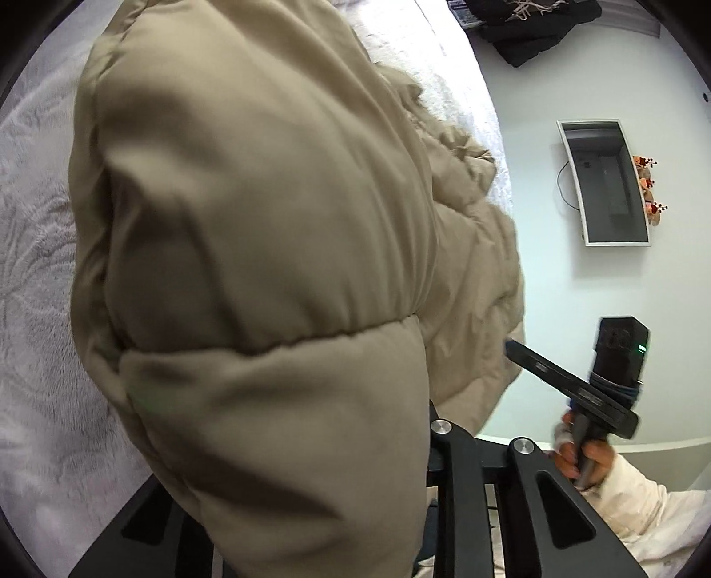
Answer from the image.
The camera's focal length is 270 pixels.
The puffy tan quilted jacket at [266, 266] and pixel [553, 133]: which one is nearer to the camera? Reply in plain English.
The puffy tan quilted jacket at [266, 266] is closest.
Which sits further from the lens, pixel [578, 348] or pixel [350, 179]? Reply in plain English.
Pixel [578, 348] is the farther one.
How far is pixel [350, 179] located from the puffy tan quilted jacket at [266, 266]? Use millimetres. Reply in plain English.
My estimate is 29 millimetres.
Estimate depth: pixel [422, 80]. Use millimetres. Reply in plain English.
Looks like 327 millimetres.
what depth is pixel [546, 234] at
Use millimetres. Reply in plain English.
1233 millimetres from the camera.
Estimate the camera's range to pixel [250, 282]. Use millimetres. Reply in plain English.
Maybe 48 millimetres.
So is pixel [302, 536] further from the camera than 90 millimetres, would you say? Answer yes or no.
No.
